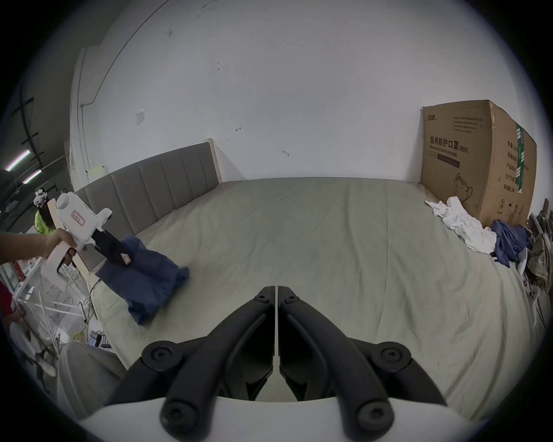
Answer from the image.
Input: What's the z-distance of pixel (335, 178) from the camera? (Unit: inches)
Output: 37.3 in
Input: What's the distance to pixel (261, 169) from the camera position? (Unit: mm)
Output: 1170 mm
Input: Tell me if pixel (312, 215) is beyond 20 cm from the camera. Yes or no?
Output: yes
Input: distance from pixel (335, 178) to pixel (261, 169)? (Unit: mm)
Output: 536 mm
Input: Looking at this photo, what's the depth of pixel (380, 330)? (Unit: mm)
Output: 195 mm
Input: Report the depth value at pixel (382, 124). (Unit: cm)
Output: 73.6 cm
